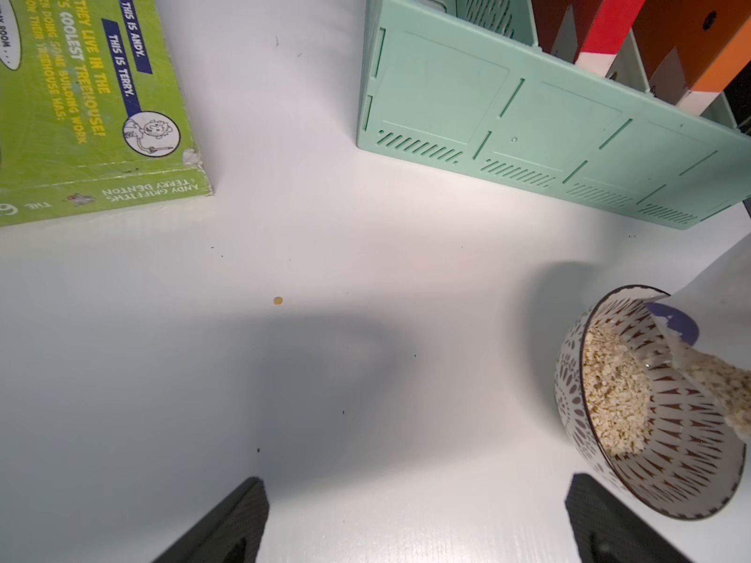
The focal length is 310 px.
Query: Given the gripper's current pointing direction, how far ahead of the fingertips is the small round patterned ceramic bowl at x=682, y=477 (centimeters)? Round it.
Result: 5 centimeters.
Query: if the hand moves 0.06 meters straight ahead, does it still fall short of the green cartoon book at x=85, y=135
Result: Yes.
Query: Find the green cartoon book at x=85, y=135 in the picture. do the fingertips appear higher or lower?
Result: Lower.
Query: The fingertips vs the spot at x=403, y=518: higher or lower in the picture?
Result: Higher.
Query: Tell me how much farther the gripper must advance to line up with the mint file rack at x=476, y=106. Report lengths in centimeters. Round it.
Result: 15 centimeters.
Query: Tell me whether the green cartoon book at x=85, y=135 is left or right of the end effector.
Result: Left.
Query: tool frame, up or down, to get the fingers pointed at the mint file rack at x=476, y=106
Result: Up.
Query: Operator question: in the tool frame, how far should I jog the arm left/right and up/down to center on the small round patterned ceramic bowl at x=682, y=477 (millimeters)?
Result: Right by 146 millimeters / down by 71 millimeters.
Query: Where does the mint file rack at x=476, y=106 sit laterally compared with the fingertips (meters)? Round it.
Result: Right by 0.03 meters.
